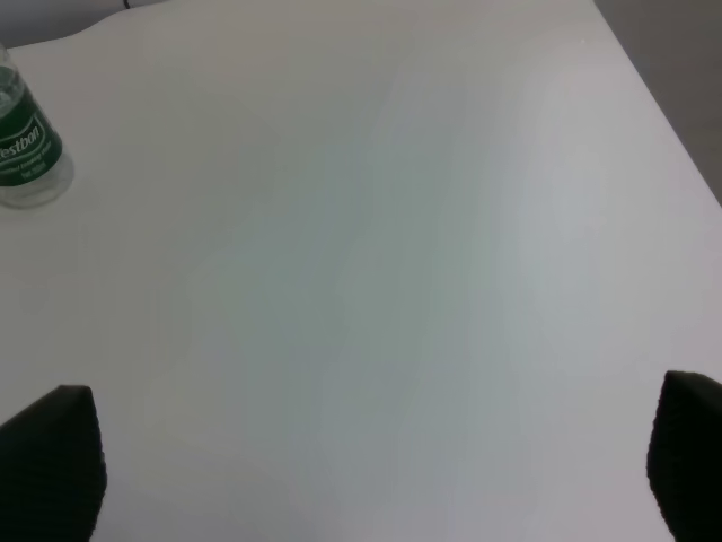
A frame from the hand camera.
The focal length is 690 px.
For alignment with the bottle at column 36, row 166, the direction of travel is left.
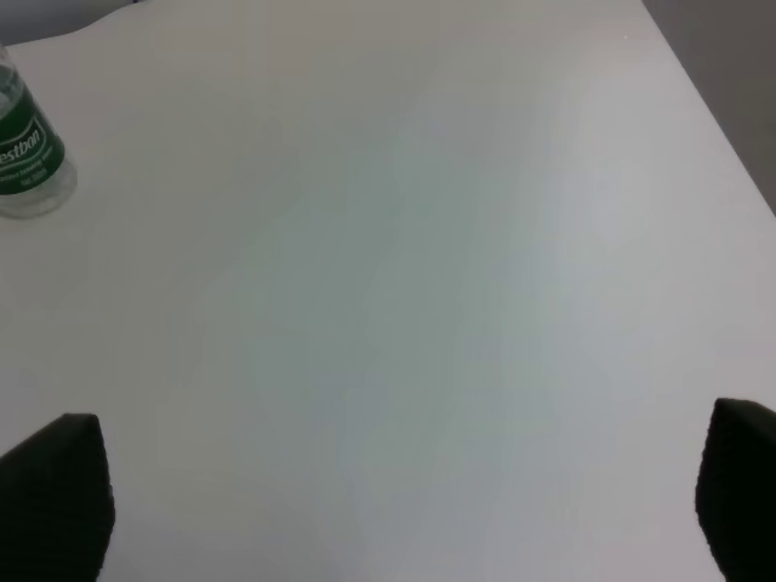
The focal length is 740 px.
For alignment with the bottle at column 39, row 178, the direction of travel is left.
